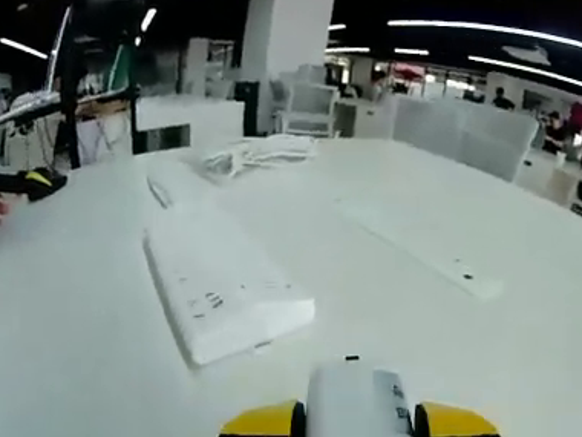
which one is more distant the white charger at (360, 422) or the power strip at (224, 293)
power strip
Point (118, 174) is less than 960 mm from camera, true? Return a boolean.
true
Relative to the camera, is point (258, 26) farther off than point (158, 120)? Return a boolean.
true
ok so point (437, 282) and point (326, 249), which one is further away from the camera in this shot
point (326, 249)
